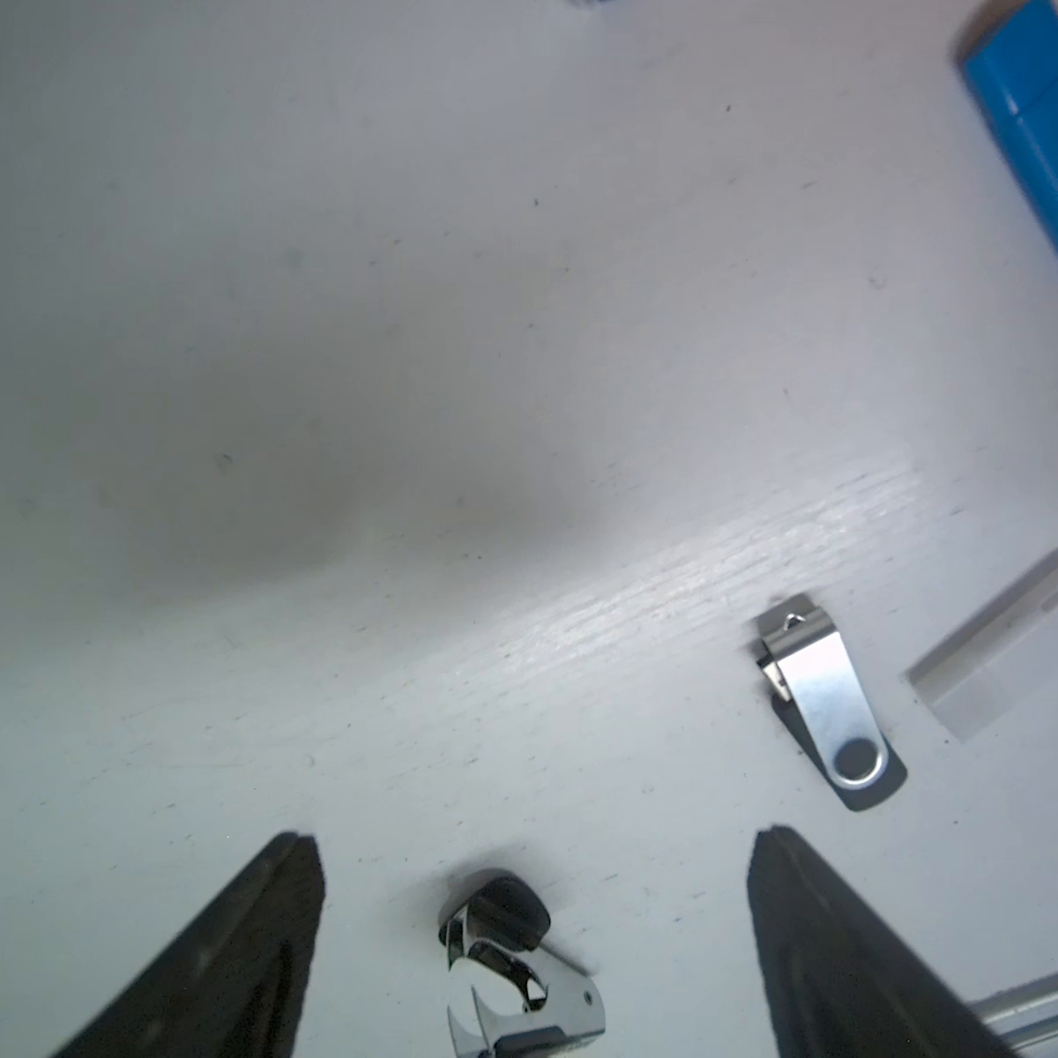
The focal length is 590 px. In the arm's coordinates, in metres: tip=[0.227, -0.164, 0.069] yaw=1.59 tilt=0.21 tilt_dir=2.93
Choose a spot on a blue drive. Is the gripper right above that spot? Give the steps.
Blue drive: at (1023, 68)
Where the gripper would land: (534, 665)
Error right in the image: about 0.096 m
Error up in the image: about 0.122 m
Image right, in the arm's axes = (cos(yaw), sin(yaw)) = (cos(1.59), sin(1.59)) = (-0.019, 1.000)
Image up, in the arm's axes = (-sin(yaw), cos(yaw)) = (-1.000, -0.019)
Move = error right * image right + error up * image up = 0.096 * (-0.019, 1.000) + 0.122 * (-1.000, -0.019) = (-0.124, 0.094) m
New position = tip + move = (0.227, -0.164) + (-0.124, 0.094) = (0.103, -0.070) m
Distance to move = sqrt((-0.124)^2 + 0.094^2) = 0.156 m
Lined up (within 0.02 m)? 0.156 >= 0.02, so no
